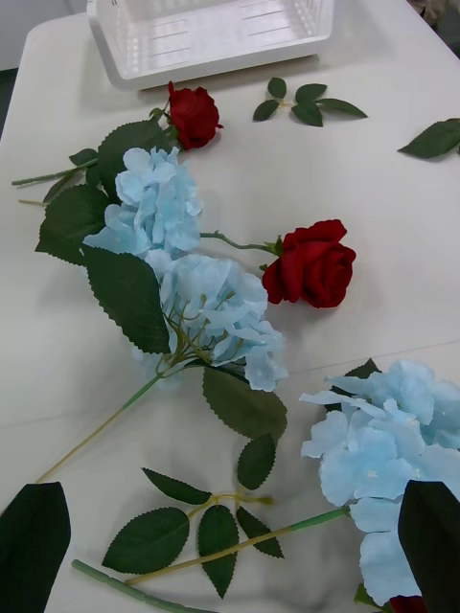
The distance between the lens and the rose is 332 mm.
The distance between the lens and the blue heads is 301 mm.
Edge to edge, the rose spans 71 mm.
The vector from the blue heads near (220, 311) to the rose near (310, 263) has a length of 95 mm.
